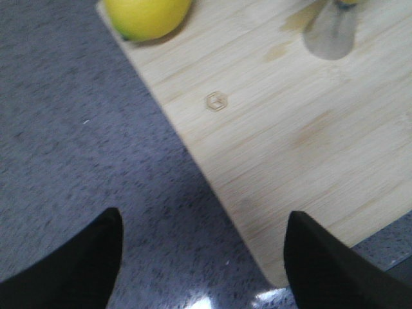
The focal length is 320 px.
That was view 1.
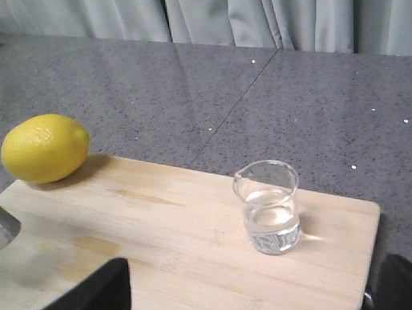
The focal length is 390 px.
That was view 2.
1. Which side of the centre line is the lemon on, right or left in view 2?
Left
